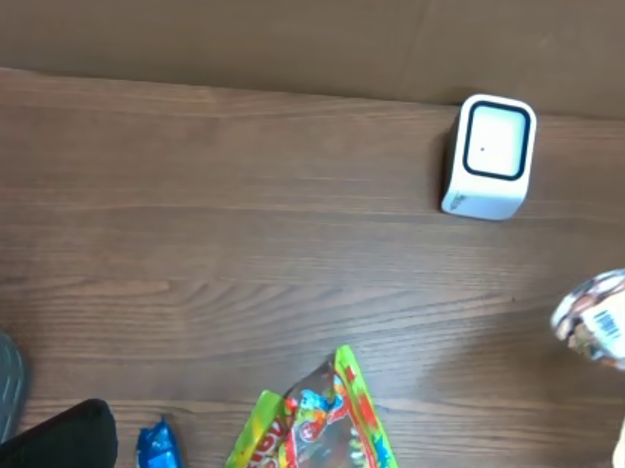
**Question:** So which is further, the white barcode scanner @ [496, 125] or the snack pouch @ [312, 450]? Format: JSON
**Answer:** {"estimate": "white barcode scanner"}

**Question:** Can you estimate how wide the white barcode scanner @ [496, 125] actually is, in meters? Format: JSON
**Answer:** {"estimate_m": 0.094}

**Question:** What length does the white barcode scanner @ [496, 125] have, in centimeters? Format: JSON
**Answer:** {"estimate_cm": 13.8}

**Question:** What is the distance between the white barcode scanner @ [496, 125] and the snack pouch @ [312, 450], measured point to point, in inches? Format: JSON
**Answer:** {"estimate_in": 15.5}

